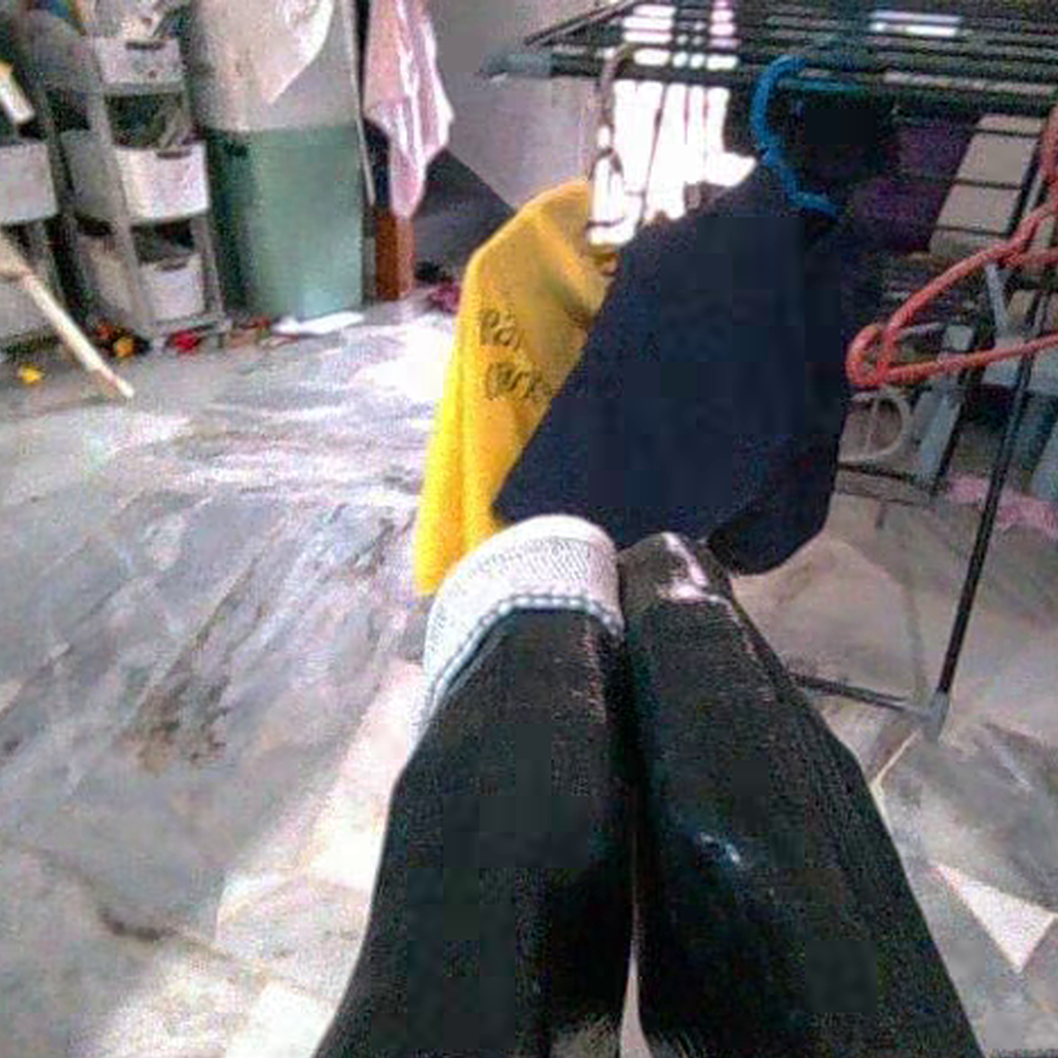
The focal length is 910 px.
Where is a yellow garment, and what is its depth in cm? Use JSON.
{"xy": [534, 283], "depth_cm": 74.6}
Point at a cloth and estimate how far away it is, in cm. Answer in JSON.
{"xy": [695, 423], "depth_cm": 72.9}
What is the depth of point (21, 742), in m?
1.14
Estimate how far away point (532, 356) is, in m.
0.76
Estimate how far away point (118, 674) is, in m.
1.25
